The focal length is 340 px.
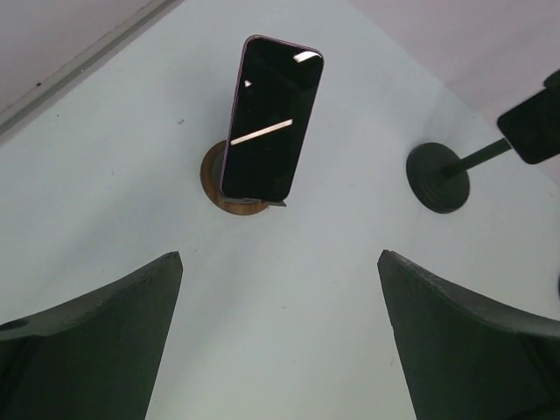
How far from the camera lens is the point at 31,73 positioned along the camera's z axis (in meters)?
0.35

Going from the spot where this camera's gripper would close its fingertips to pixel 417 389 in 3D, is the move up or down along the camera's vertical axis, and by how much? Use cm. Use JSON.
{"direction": "down", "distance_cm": 3.8}

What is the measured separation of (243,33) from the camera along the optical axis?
0.47m

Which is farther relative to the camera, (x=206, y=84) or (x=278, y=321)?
(x=206, y=84)

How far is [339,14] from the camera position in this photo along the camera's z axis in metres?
0.55

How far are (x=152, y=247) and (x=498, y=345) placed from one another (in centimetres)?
32.6

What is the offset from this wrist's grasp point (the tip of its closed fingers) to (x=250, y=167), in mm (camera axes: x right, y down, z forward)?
(-29, -61, 176)

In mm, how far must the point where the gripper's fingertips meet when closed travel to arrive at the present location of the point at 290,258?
248

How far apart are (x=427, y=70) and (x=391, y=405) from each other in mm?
527

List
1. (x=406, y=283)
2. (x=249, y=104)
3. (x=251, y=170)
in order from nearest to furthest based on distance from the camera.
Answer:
(x=406, y=283) < (x=249, y=104) < (x=251, y=170)

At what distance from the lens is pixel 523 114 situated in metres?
0.37

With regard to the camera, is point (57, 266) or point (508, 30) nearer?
point (57, 266)

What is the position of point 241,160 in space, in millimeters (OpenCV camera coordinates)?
(-38, -49, 321)

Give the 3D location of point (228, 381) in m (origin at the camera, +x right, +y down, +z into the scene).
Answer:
(-0.053, 0.166, 0.333)

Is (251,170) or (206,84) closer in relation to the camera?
(251,170)

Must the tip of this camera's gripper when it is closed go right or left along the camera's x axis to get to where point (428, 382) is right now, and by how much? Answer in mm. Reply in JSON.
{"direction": "right", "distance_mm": 45}

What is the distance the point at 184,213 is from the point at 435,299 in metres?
0.31

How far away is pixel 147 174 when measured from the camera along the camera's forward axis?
0.36 meters

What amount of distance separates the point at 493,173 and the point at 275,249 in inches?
16.79

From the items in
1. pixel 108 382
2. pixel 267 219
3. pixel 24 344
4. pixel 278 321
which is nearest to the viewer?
pixel 24 344

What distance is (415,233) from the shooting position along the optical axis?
47.5cm

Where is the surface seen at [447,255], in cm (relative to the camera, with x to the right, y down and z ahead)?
(23.5, 6.2, 48.6)

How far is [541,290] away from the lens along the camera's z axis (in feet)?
1.77

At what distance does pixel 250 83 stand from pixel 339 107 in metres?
0.23

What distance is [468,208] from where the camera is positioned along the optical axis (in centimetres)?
53.2

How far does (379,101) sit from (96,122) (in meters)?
0.39

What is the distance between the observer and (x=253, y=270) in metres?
0.37
